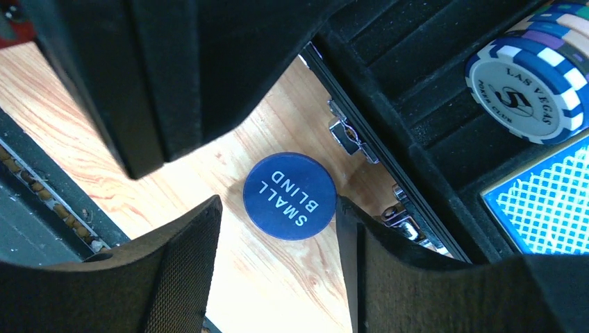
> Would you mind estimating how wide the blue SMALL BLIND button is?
4.7 cm
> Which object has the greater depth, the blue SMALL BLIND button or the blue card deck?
the blue SMALL BLIND button
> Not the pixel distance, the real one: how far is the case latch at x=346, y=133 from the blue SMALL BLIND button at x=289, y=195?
5.5 cm
